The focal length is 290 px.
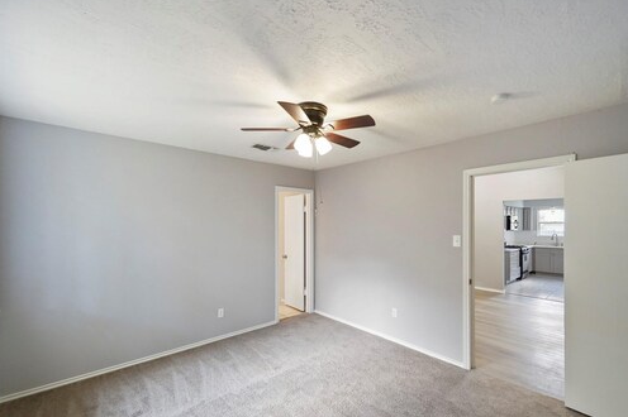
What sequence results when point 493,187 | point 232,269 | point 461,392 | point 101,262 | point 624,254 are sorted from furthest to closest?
1. point 493,187
2. point 232,269
3. point 101,262
4. point 461,392
5. point 624,254

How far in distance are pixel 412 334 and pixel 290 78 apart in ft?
10.5

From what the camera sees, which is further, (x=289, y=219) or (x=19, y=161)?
(x=289, y=219)

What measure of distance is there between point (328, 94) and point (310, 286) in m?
3.61

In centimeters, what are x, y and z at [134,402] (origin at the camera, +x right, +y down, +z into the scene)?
(-152, 168, 256)

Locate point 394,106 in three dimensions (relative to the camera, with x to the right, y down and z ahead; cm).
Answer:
(66, -81, 235)

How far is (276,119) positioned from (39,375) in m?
3.17

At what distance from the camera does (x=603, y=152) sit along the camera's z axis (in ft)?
7.32

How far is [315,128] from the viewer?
2250 mm

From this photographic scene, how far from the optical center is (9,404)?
2.58 meters

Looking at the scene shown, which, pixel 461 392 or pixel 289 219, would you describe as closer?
pixel 461 392

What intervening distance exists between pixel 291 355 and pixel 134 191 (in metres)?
2.54

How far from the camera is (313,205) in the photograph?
5103 millimetres

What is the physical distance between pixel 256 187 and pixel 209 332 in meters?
2.05

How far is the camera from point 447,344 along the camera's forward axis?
3.14 m

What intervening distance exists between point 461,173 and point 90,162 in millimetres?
3856

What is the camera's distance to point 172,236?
361cm

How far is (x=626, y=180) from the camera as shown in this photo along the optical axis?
78.9 inches

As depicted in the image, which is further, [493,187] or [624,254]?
[493,187]

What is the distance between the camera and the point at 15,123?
284 centimetres

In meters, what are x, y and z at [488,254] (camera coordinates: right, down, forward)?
(4.09, 1.09, 6.52)

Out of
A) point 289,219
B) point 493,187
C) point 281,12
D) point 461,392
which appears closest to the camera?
point 281,12

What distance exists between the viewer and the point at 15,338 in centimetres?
272
